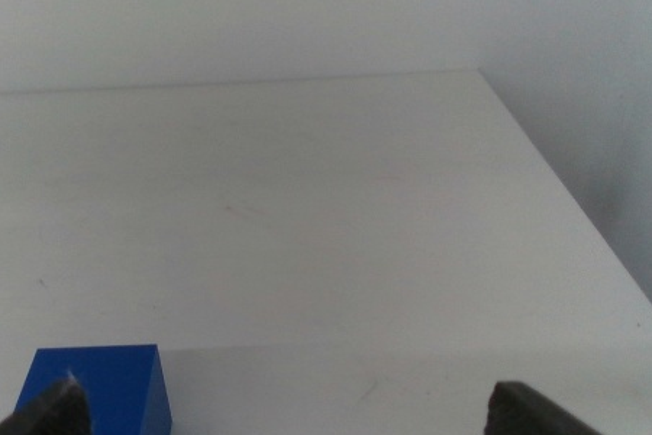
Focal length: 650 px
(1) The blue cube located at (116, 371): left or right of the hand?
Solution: left
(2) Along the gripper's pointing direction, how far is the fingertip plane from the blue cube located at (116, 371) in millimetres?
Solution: 135
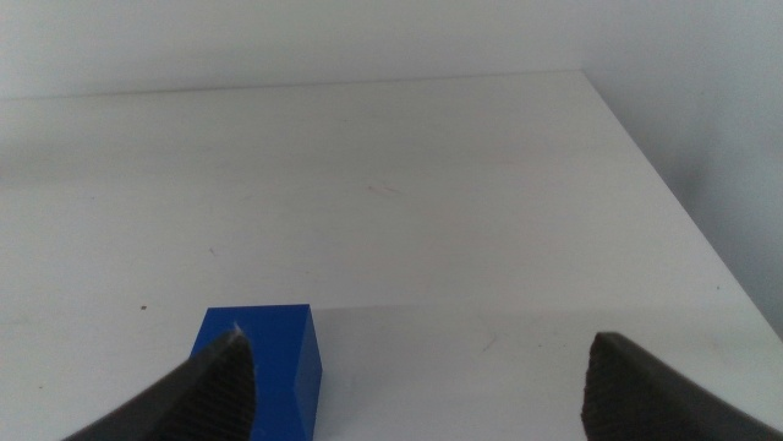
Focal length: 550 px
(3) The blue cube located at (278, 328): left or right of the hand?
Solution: left
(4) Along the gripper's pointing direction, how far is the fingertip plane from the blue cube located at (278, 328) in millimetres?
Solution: 131
